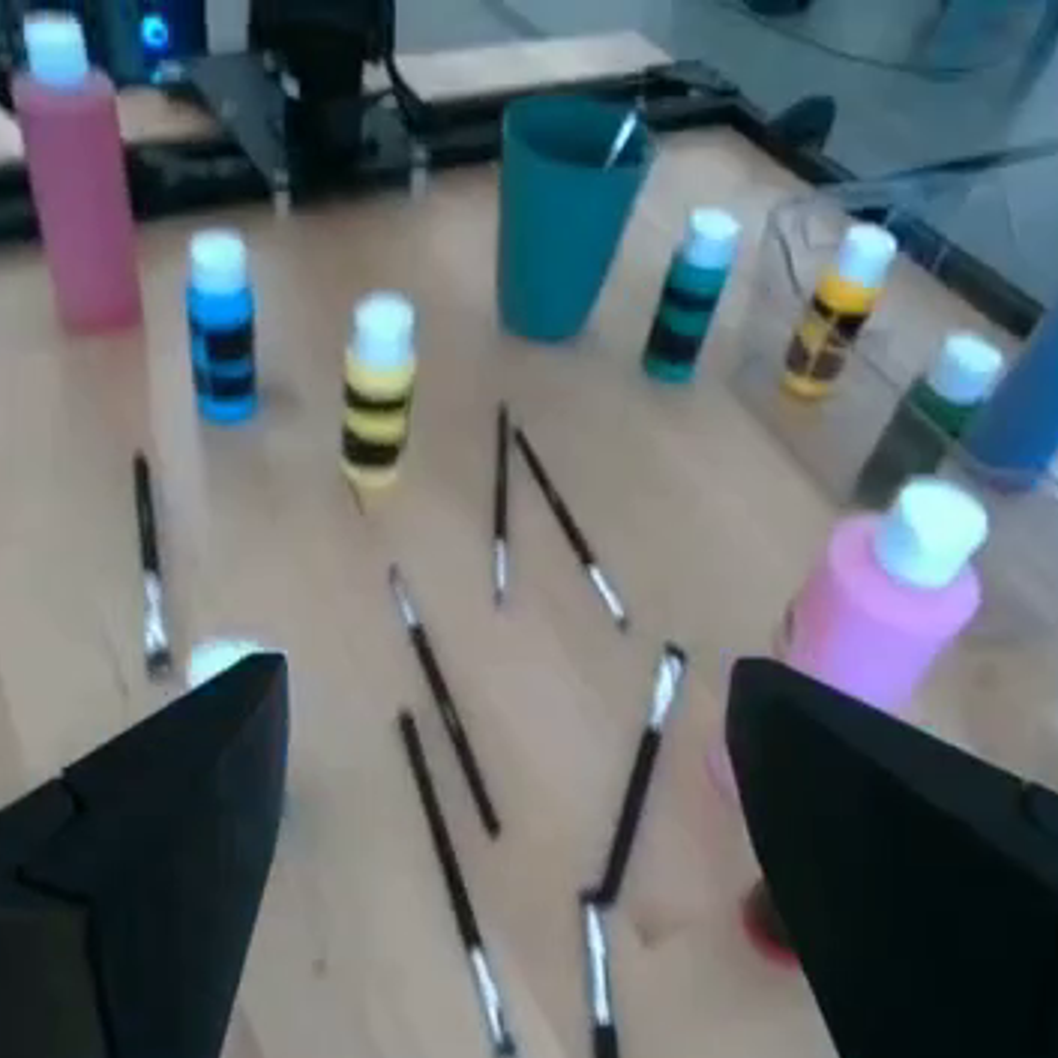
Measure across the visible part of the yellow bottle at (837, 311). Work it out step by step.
Actual size ≈ 10.2 cm
Edge pixels: (796, 394), (880, 228)
Size in the image = √((880 - 796)² + (394 - 228)²) = 186 px
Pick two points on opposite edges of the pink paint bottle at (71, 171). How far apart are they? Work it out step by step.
Actual size ≈ 4.9 cm
Edge pixels: (30, 178), (125, 164)
Size in the image = √((125 - 30)² + (178 - 164)²) = 96 px
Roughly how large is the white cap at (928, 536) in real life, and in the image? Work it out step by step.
Actual size ≈ 3.4 cm
Edge pixels: (900, 579), (959, 490)
Size in the image = √((959 - 900)² + (579 - 490)²) = 107 px
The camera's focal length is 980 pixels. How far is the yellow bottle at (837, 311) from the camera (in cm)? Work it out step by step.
Depth = focal length × actual size / size in the image = 980 × 10.2 / 186 = 53.7 cm
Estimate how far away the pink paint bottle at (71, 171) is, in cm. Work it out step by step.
Depth = focal length × actual size / size in the image = 980 × 4.9 / 96 = 50.0 cm
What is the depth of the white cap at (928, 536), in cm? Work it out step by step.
Depth = focal length × actual size / size in the image = 980 × 3.4 / 107 = 31.1 cm
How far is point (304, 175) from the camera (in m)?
0.678
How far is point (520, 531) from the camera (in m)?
0.499
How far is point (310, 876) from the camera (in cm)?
37.0
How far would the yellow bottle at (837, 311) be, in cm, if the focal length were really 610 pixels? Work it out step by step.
Depth = focal length × actual size / size in the image = 610 × 10.2 / 186 = 33.5 cm
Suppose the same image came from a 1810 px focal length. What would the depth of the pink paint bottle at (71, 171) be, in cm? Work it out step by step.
Depth = focal length × actual size / size in the image = 1810 × 4.9 / 96 = 92.4 cm
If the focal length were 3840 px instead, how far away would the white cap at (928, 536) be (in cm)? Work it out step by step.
Depth = focal length × actual size / size in the image = 3840 × 3.4 / 107 = 122.0 cm
